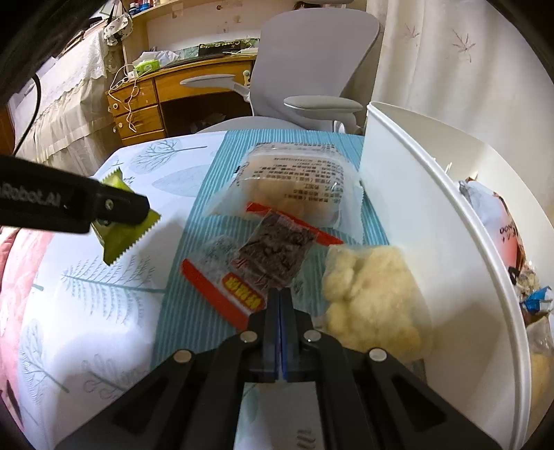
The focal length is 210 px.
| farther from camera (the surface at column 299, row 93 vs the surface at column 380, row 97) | the surface at column 299, row 93 |
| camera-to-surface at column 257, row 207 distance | 0.159 metres |
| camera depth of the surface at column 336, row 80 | 0.461 metres |
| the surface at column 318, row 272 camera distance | 0.144 metres |
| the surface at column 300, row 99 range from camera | 0.324 metres |
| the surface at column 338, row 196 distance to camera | 0.140 metres |
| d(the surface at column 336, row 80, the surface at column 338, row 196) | 0.543 metres |
